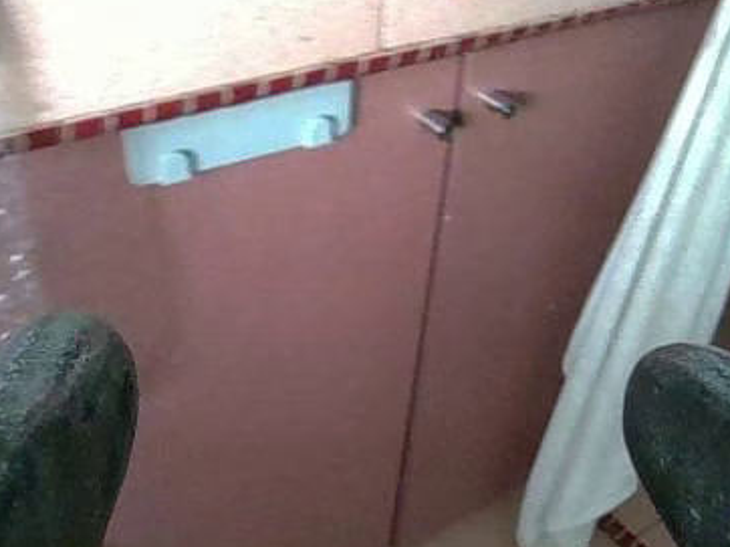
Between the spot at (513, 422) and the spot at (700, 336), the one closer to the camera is the spot at (700, 336).
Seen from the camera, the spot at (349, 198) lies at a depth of 586 millimeters.
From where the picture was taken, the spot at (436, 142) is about 603 millimeters away.
